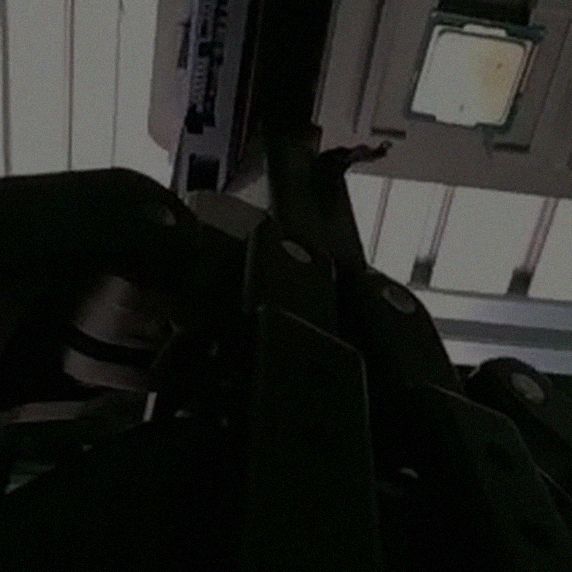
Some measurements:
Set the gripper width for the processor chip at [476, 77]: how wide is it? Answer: 3.4 cm
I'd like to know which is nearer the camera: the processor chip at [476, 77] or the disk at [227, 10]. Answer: The disk
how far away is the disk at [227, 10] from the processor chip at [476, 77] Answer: 16.7 cm
